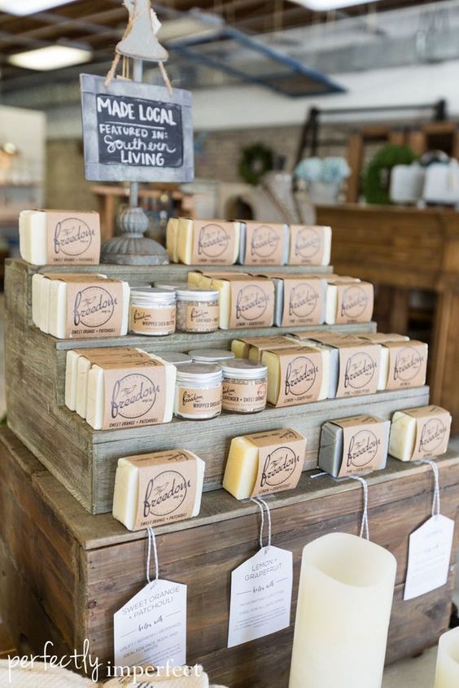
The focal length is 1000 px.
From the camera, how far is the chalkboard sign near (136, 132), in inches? 60.6 in
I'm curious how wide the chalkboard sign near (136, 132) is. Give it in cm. 16.2 cm
